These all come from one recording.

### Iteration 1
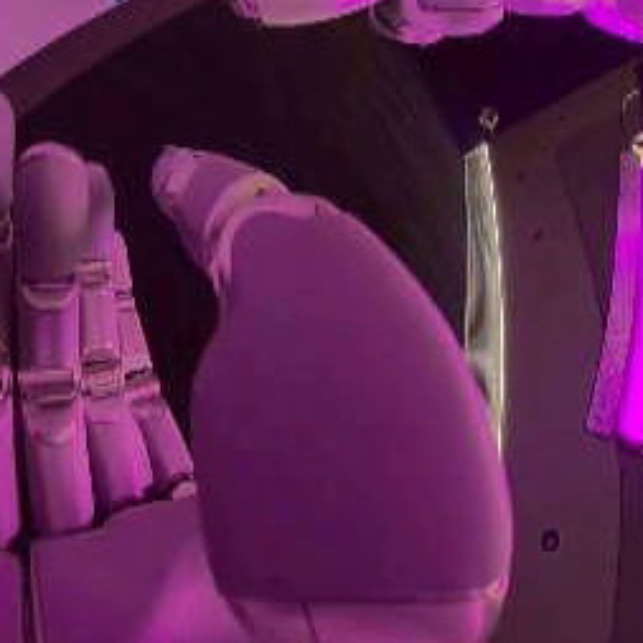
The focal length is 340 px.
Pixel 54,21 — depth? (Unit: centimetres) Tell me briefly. 15.3 cm or so.
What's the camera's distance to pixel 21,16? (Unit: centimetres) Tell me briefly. Depth: 11.9 cm.
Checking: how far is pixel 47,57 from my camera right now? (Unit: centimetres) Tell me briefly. The camera is 19.2 cm from pixel 47,57.
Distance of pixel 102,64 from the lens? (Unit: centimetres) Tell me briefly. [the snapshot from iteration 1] It's about 28.1 cm away.

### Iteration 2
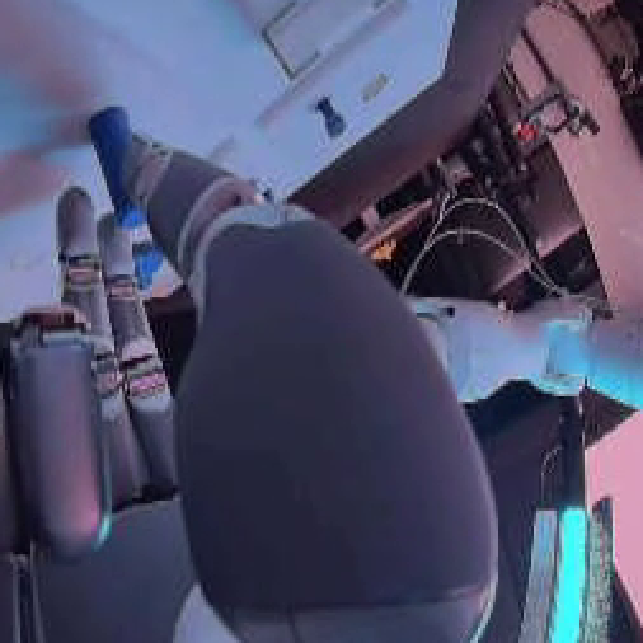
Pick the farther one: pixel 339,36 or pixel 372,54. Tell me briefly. I'd go with pixel 372,54.
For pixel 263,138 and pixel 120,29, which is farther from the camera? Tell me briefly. Probably pixel 263,138.
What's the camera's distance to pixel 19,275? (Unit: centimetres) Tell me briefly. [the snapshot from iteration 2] 15.9 cm or so.

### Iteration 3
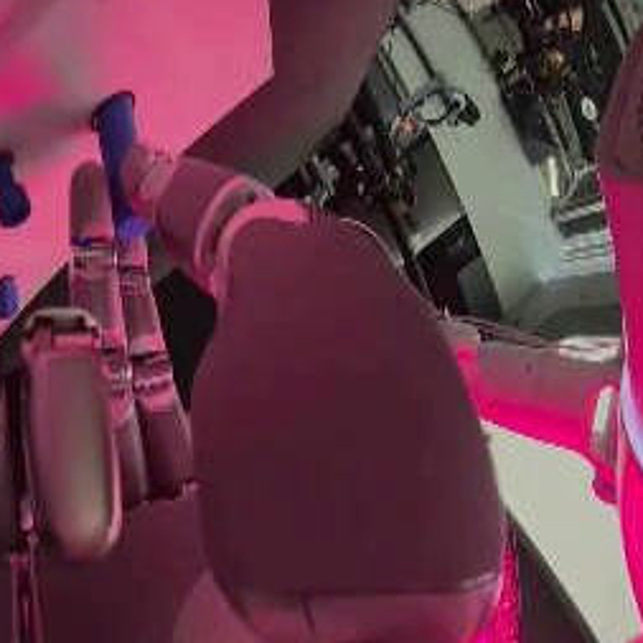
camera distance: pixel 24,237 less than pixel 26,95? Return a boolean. false

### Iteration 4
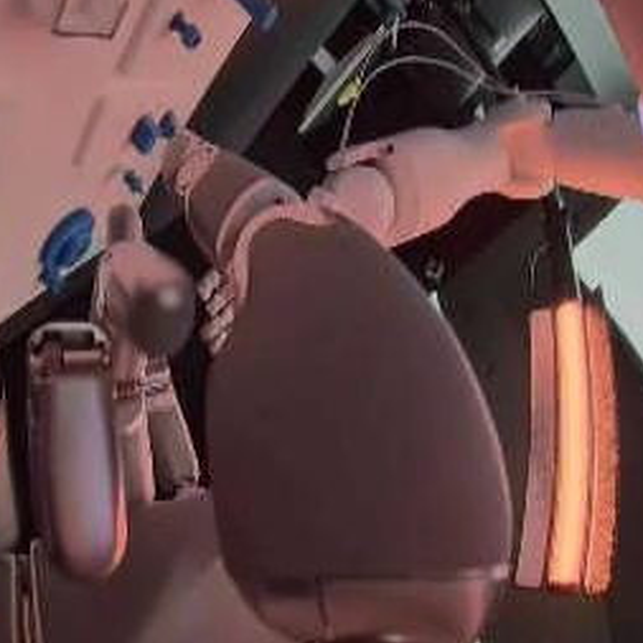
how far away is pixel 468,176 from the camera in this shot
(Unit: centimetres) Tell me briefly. About 42.8 cm from the camera.
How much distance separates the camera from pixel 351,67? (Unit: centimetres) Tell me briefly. Close to 142.6 cm.
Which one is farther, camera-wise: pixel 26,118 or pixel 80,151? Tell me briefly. I think pixel 80,151.
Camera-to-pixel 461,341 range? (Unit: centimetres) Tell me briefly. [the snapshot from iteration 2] Approximately 42.6 cm.
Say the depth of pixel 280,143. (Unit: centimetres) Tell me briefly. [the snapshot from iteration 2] Roughly 23.2 cm.
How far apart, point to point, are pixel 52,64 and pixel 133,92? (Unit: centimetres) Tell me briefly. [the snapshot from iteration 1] Around 12.6 cm, point to point.
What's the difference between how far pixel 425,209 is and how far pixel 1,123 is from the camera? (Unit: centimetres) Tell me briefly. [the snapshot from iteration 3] 150.4 cm more distance.
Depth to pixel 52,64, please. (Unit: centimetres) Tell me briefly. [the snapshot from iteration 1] Looks like 20.6 cm.
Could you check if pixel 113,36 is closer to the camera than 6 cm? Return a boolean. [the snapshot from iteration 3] false
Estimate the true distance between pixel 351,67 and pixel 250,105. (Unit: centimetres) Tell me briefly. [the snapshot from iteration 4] Best guess: 114.5 cm.
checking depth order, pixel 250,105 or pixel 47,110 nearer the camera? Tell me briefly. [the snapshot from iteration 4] Pretty sure it's pixel 47,110.
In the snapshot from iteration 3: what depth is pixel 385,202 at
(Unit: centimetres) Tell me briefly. About 59.2 cm from the camera.
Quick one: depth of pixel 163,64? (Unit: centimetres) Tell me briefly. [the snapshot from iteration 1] About 36.8 cm.
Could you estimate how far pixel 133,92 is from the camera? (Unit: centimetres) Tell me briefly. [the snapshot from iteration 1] The depth is 32.7 cm.
